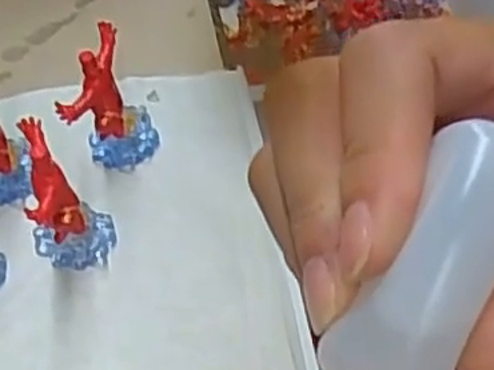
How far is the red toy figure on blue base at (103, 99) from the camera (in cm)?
35.5
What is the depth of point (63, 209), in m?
0.299
